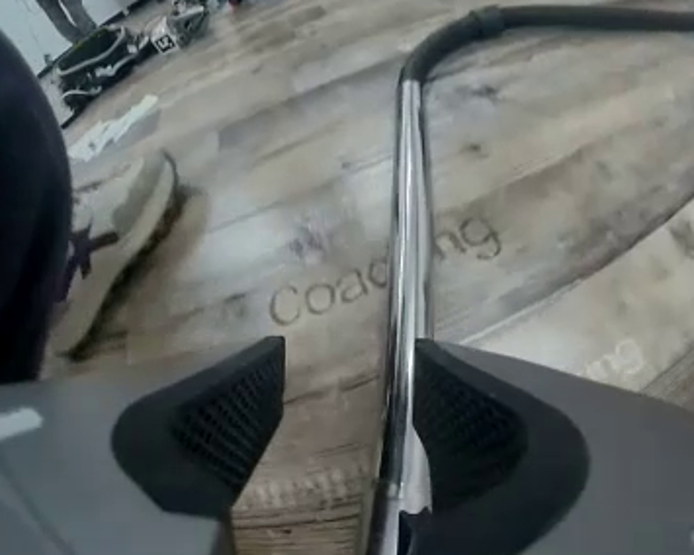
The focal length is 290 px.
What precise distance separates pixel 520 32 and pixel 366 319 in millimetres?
488

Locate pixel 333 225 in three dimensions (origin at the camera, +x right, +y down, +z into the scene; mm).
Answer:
(-13, -48, 274)

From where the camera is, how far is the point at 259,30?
542 mm

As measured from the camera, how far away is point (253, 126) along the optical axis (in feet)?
1.216

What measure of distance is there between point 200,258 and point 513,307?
0.964ft

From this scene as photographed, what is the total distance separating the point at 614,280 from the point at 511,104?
8.69 inches

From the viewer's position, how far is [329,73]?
14.95 inches

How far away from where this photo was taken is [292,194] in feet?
0.989

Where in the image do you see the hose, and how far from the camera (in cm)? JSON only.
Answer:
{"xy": [585, 18], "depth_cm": 27.4}

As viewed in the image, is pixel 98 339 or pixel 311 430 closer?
pixel 311 430

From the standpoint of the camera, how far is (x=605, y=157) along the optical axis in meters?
0.219

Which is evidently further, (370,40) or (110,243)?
(370,40)

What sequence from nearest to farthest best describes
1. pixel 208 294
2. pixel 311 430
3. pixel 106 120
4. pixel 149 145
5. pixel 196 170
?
pixel 311 430
pixel 208 294
pixel 196 170
pixel 149 145
pixel 106 120

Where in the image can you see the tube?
(405, 278)

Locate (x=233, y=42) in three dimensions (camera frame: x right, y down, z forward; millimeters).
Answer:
(-288, -560, 548)

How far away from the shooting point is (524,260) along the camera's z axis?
0.699ft

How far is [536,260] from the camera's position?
21.0 cm

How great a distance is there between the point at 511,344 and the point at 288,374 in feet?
0.537

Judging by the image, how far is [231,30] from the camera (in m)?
0.594
